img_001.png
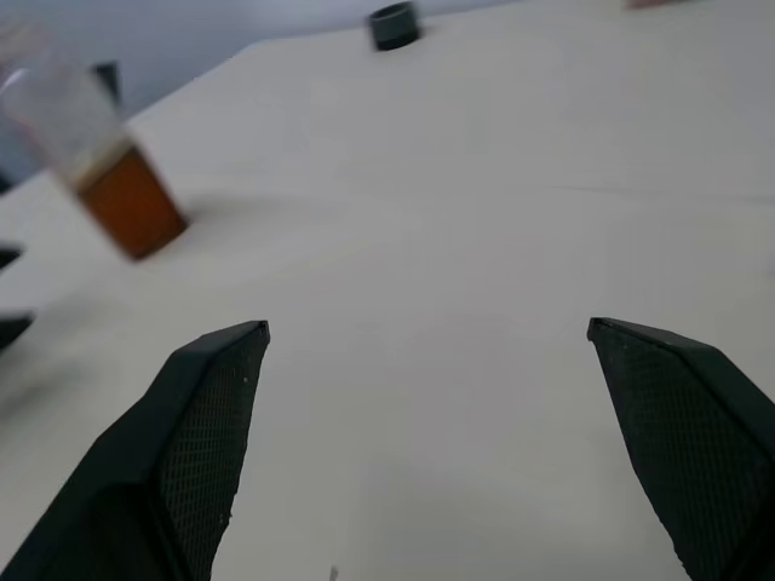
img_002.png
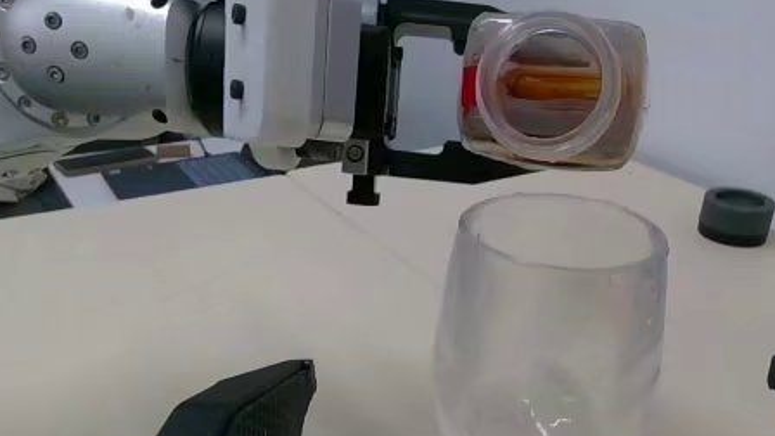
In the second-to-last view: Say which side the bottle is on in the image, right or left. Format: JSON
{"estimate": "left"}
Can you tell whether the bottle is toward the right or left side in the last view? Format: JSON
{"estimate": "right"}
